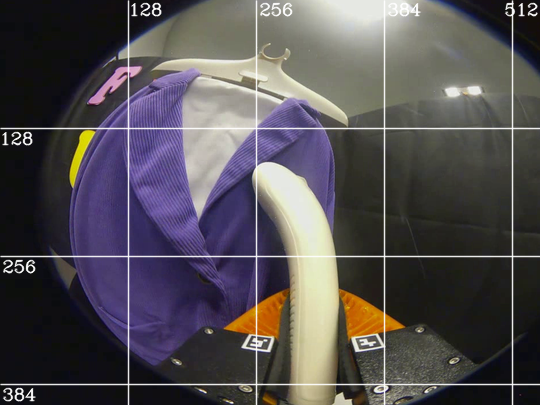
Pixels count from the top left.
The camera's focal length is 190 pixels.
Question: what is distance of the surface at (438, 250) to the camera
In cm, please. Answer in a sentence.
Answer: From where the picture was taken, the surface at (438, 250) is about 31.7 centimeters away.

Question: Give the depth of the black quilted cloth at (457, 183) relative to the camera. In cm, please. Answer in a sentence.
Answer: The distance between the lens and the black quilted cloth at (457, 183) is 30.4 centimeters.

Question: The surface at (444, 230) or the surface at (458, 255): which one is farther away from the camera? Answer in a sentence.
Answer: Of the surface at (444, 230) and the surface at (458, 255), the more distant from the viewpoint is the surface at (444, 230).

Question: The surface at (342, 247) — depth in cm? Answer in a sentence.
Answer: Judging by eye, the surface at (342, 247) is 63.4 centimeters from the camera.

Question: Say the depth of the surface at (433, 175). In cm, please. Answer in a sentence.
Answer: Looking through the camera, the surface at (433, 175) is about 38.1 centimeters away.

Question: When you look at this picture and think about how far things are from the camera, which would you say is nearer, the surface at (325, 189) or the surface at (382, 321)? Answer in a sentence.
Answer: Between the surface at (382, 321) and the surface at (325, 189), the nearer to the camera turns out to be the surface at (382, 321).

